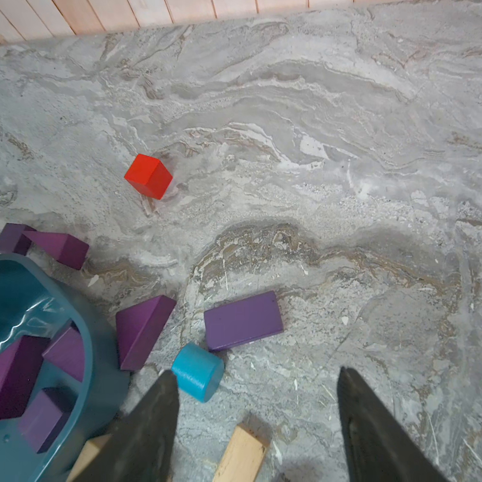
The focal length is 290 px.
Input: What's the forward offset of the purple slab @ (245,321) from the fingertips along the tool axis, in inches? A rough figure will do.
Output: approx. 4 in
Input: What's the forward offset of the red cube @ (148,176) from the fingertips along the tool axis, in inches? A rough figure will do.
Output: approx. 8 in
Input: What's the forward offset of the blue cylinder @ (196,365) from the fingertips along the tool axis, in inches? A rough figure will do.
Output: approx. 3 in
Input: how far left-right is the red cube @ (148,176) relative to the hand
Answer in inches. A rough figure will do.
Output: 5 in left
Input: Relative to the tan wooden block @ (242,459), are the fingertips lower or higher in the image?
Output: higher
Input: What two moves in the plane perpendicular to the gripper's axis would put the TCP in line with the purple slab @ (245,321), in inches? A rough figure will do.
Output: 1 in left, 3 in down
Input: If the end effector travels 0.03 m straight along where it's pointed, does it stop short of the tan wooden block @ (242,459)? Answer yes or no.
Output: yes
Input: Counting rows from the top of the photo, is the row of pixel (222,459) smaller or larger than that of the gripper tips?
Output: larger
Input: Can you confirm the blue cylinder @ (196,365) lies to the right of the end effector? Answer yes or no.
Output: no
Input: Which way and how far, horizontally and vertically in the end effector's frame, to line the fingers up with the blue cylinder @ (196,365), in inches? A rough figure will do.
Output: 2 in left, 4 in down
